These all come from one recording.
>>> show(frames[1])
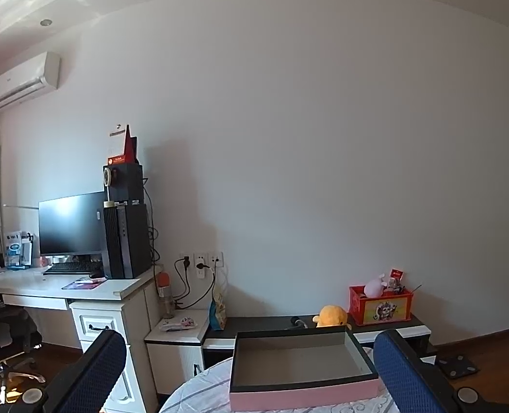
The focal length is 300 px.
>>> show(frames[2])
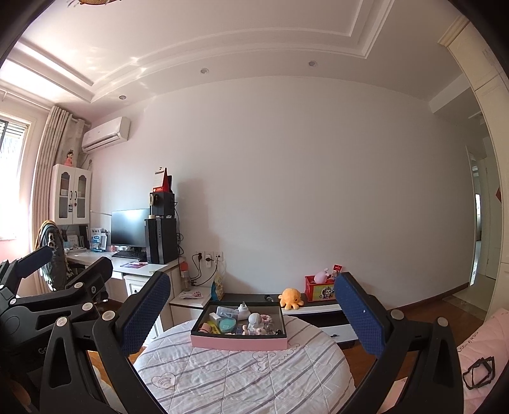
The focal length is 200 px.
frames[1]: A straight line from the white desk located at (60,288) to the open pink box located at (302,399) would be 1.32 m long.
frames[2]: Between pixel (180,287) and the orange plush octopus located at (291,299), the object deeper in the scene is pixel (180,287).
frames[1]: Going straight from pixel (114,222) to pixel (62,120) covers 1.05 m.
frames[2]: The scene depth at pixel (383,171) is 1.59 m.
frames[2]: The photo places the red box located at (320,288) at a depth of 1.43 m.
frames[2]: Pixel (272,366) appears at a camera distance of 0.40 m.
